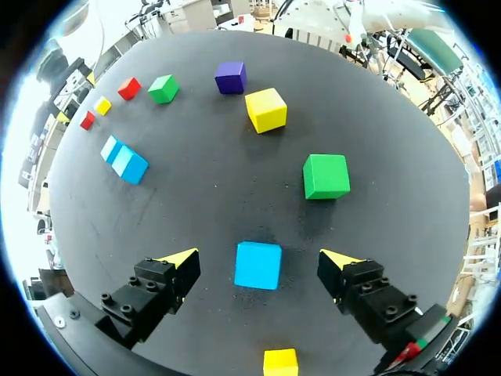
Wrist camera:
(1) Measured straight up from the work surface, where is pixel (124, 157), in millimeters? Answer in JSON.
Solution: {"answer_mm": 30}
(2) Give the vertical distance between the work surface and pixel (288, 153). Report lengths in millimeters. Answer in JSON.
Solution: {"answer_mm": 0}
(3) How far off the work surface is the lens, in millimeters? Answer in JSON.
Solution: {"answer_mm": 144}
